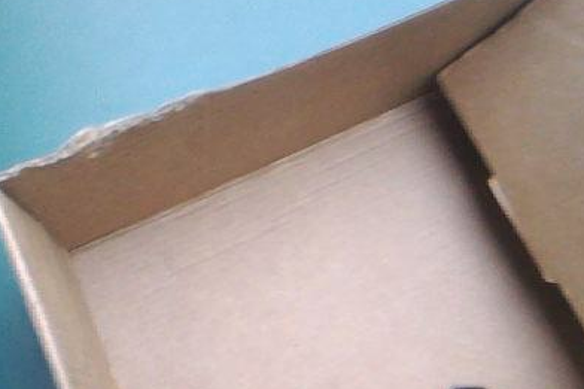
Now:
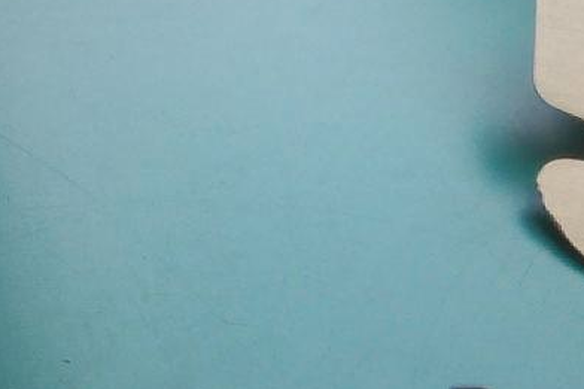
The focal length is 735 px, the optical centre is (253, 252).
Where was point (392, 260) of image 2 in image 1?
out of view
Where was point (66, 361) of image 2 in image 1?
out of view
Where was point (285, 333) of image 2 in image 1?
out of view
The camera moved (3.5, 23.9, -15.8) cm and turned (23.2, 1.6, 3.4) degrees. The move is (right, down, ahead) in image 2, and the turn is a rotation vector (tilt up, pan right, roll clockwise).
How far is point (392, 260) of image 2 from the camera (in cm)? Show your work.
Same point in image 1: out of view, so can't triangulate
Estimated depth ≈ 41.3 cm
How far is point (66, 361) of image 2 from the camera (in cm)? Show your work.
Same point in image 1: out of view, so can't triangulate
Estimated depth ≈ 35.4 cm
